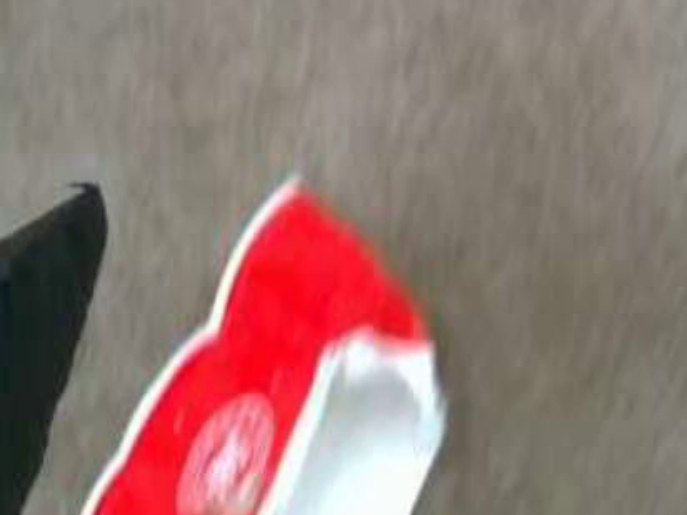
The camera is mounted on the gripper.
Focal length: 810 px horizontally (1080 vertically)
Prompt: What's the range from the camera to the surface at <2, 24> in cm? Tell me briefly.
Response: The surface at <2, 24> is at a depth of 44.2cm.

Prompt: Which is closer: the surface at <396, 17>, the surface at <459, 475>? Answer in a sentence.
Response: The surface at <396, 17> and the surface at <459, 475> differ in depth, and the closer of them is the surface at <459, 475>.

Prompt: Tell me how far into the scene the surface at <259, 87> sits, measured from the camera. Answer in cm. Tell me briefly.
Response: Measured from the camera, the surface at <259, 87> is 40.0cm away.

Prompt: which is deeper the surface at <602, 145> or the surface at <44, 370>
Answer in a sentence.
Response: Comparing the surface at <602, 145> with the surface at <44, 370>, the object at greater depth is the surface at <602, 145>.

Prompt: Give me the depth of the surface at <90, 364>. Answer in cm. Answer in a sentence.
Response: Along the camera's viewing axis, the surface at <90, 364> is 36.6cm out.

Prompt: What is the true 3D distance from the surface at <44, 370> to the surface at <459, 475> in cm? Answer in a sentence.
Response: A string stretched from the surface at <44, 370> to the surface at <459, 475> would measure 23.2cm.

